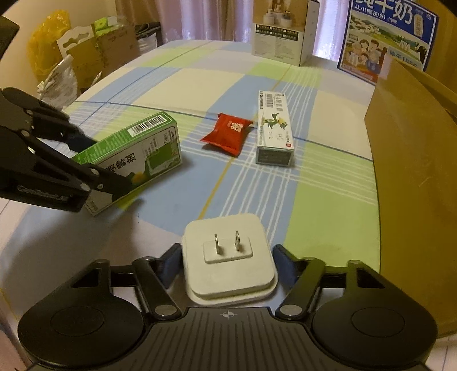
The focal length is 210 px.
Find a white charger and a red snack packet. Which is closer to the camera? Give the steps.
White charger: at (229, 264), depth ≈ 11.4 cm
Red snack packet: at (227, 134), depth ≈ 23.6 cm
Depths: 11.4 < 23.6
Answer: white charger
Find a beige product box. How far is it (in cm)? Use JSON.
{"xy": [284, 26], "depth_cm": 35.4}
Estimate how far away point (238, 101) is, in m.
0.305
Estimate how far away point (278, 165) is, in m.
0.222
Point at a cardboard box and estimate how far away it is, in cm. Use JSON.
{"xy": [275, 141], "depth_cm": 20.9}
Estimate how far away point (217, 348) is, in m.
0.043
